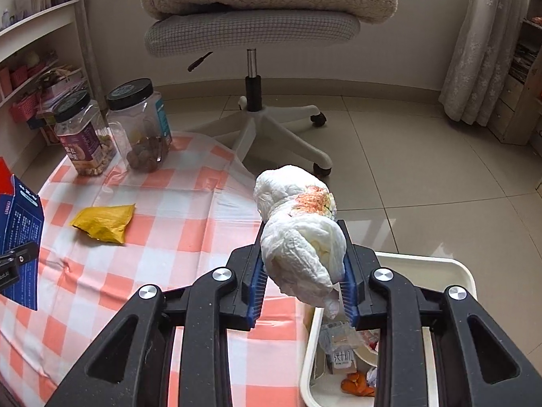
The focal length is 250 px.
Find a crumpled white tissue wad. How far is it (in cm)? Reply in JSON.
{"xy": [300, 227], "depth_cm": 9.2}
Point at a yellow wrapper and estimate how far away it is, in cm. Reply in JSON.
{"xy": [103, 223], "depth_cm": 30.0}
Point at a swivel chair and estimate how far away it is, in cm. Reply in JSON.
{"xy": [256, 21], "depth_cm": 39.7}
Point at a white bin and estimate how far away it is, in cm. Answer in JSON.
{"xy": [445, 267], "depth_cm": 30.5}
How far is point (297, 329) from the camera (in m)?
0.245
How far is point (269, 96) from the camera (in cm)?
128.1
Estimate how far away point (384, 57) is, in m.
1.195
